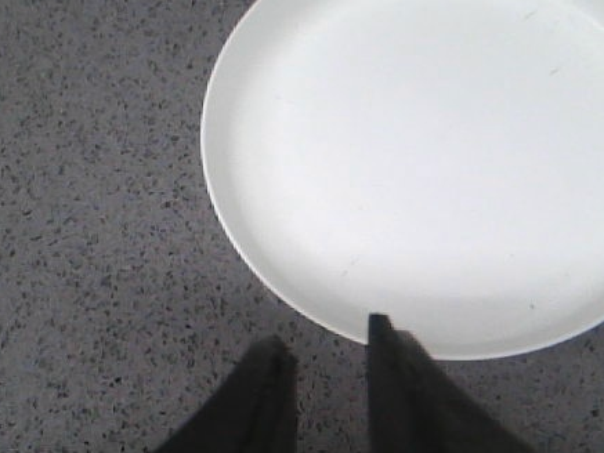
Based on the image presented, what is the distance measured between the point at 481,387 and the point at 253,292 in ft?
0.294

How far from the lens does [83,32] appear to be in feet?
1.025

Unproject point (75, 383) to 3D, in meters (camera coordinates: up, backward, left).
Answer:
(-0.057, -0.253, 0.083)

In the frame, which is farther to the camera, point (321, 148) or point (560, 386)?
point (321, 148)

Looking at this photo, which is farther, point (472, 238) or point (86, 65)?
point (86, 65)

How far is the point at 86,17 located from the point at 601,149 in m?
0.231

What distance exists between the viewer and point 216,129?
0.872 feet

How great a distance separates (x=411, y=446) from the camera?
0.306 ft

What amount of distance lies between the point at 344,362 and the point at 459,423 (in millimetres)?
159

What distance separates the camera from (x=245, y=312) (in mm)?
255

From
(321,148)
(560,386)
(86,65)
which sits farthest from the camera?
(86,65)

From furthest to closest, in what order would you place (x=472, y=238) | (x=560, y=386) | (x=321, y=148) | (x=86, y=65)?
(x=86, y=65)
(x=321, y=148)
(x=472, y=238)
(x=560, y=386)

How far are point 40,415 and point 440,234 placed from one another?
0.160m

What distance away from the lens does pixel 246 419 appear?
0.088 metres

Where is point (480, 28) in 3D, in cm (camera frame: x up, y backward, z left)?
(8.4, -28.6, -7.6)

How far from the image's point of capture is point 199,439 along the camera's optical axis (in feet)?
0.273

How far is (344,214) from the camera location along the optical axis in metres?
0.262

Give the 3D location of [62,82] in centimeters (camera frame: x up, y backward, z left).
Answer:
(6.3, -30.3, 10.5)

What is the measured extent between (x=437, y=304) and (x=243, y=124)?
4.12 inches

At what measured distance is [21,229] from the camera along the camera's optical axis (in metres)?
0.279

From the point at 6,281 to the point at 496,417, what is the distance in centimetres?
19.2

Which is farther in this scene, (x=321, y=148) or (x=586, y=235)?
(x=321, y=148)

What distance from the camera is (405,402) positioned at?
0.098 metres
